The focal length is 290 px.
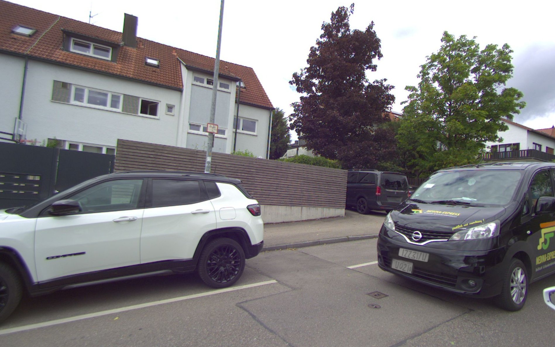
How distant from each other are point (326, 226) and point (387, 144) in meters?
10.5

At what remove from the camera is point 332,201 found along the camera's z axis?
38.1ft

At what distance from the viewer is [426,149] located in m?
16.8

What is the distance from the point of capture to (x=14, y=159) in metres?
6.75

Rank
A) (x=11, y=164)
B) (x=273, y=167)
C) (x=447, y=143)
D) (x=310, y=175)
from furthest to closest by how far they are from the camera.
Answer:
(x=447, y=143) → (x=310, y=175) → (x=273, y=167) → (x=11, y=164)

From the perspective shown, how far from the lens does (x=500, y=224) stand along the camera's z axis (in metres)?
3.89

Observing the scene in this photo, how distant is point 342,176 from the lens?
38.6 ft

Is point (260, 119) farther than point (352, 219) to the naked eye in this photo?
Yes

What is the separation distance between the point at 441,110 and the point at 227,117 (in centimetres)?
1338

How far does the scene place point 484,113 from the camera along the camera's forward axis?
1641cm

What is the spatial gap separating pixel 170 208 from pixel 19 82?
1507cm

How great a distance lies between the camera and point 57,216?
10.7 feet

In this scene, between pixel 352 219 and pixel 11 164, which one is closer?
pixel 11 164

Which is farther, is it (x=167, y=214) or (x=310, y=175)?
(x=310, y=175)

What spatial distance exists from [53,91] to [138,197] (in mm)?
14401

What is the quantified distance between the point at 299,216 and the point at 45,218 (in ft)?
27.1

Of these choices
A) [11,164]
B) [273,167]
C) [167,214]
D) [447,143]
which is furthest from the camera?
[447,143]

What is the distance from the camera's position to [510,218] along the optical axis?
3847 mm

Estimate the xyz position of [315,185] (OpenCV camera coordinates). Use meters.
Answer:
(1.49, 0.44, 11.20)

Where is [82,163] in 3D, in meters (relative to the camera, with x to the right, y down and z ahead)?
(-4.98, -0.24, 7.36)

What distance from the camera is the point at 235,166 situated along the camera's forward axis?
373 inches

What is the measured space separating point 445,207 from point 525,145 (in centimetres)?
4321

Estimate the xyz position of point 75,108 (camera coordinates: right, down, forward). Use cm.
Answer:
(-1011, -312, 1446)
